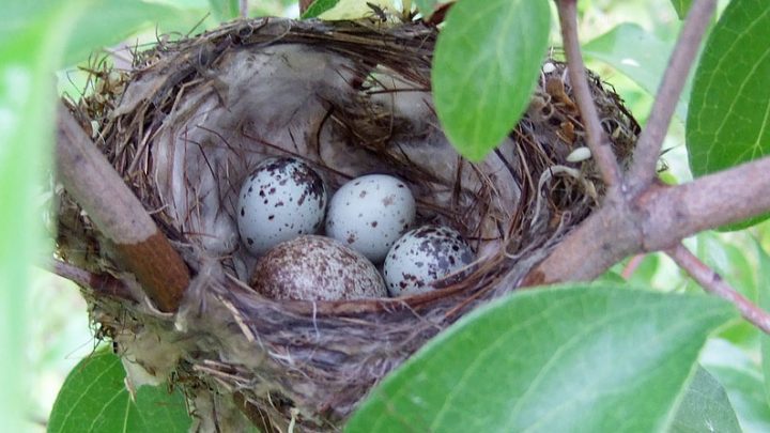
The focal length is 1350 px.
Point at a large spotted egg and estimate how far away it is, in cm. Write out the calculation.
Location: (316, 272)
Edge pixels: (255, 267), (381, 277)
Size in pixels = sqrt((381 - 255)^2 + (277 - 267)^2) = 126 px
Actual size ≈ 2.0 cm
Depth = focal length * actual size / size in pixels = 1350 * 2.0 / 126 = 21.4 cm
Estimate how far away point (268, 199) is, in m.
0.229
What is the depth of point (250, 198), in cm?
23.0
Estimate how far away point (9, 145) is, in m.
0.103
